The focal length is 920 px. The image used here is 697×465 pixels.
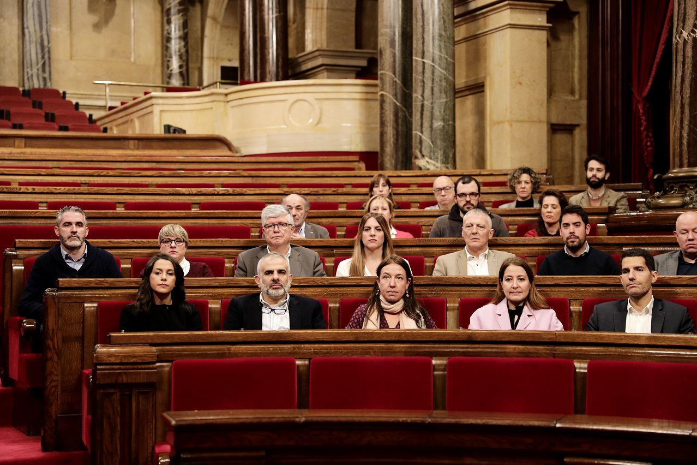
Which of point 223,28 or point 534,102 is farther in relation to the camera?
point 223,28

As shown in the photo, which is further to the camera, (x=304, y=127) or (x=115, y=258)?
(x=304, y=127)

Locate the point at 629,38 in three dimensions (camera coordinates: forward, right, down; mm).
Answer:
(8641, 2652, -1829)

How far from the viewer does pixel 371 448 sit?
2.07 meters

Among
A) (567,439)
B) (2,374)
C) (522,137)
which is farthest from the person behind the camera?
(522,137)

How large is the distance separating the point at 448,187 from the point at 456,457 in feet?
10.9

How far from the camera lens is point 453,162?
8594mm

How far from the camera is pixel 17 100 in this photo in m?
12.1

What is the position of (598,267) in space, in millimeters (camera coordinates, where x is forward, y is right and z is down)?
(3846, 1050, 145)

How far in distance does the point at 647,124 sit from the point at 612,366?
20.8 ft

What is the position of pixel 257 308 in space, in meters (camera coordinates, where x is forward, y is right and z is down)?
(3.11, -0.31, 0.26)

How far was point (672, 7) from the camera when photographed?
7727 mm

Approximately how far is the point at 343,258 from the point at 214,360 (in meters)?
1.87

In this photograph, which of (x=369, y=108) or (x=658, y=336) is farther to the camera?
(x=369, y=108)

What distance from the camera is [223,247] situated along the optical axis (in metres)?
4.20

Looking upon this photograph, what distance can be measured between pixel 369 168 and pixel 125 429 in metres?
7.83

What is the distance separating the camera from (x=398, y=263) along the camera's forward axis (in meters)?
3.12

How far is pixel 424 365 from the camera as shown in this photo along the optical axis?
2.42 metres

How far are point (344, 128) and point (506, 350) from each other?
7.78m

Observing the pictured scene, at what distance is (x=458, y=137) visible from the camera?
9734 mm

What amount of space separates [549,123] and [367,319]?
6.50 meters

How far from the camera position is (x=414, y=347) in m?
2.48

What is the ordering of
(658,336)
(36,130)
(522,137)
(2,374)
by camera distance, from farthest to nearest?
(36,130) > (522,137) > (2,374) > (658,336)
